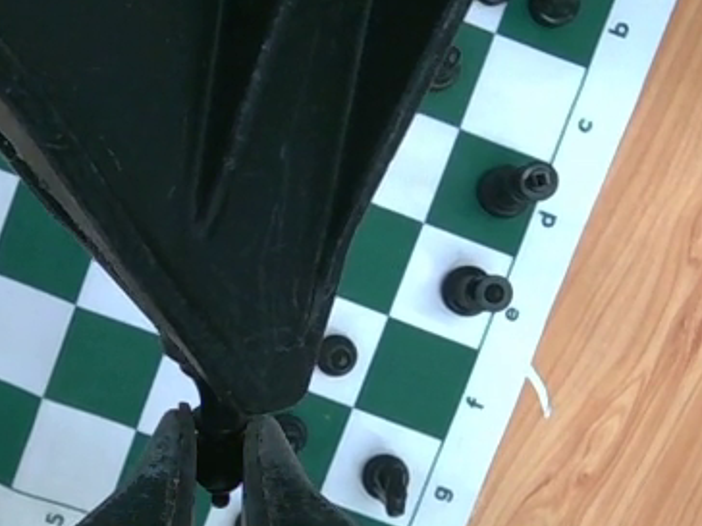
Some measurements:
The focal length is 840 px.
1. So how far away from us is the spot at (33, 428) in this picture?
299 millimetres.
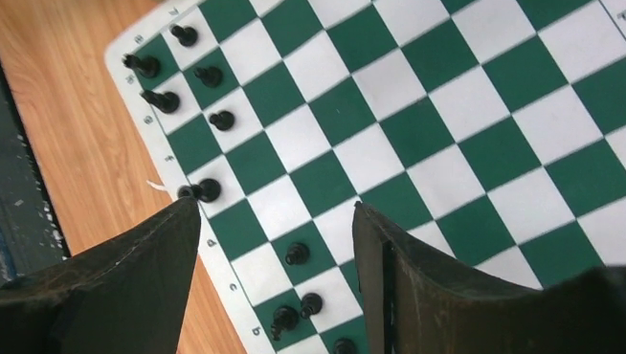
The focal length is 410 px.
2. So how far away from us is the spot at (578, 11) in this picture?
252 millimetres.
